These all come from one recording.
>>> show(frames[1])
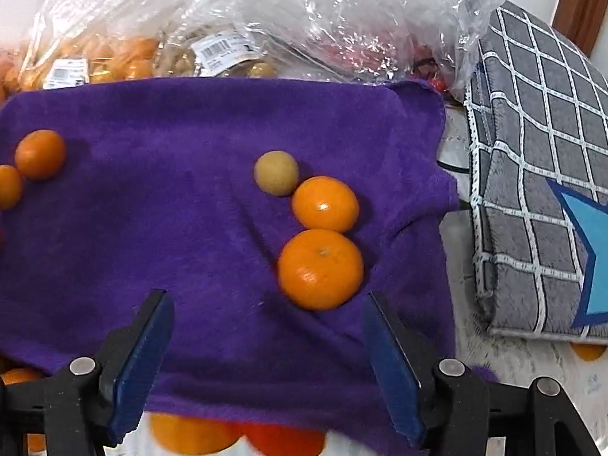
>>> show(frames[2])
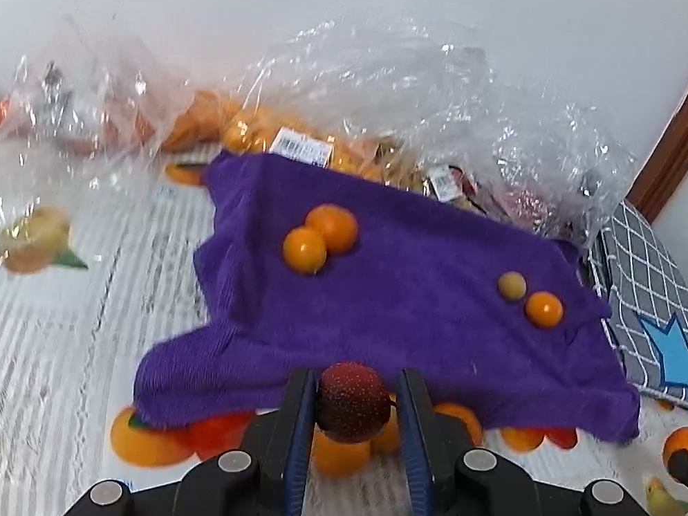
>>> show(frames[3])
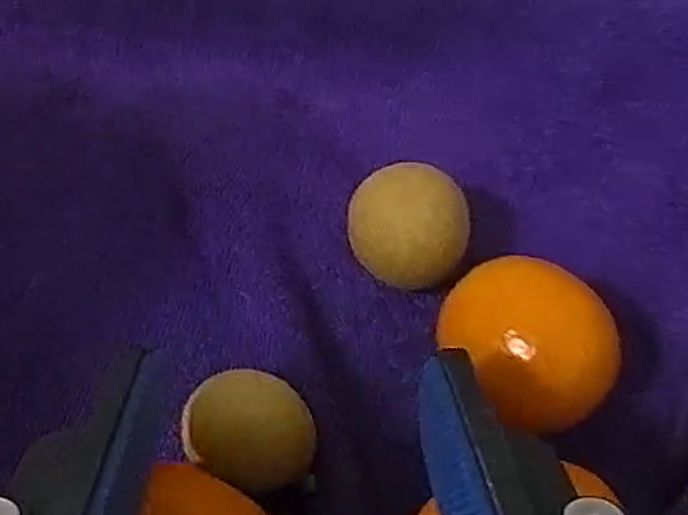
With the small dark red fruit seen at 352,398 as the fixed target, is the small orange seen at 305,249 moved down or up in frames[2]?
down

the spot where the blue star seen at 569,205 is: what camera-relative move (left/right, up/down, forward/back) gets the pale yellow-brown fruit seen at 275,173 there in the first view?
right: 21.1 cm; down: 1.9 cm; back: 2.1 cm

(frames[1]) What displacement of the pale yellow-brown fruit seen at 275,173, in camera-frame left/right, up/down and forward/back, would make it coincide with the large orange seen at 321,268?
right: 2.0 cm; down: 4.7 cm; back: 4.7 cm

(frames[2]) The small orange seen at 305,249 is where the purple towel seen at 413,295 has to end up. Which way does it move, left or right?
left

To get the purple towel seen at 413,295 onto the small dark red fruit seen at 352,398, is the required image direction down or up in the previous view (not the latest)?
down

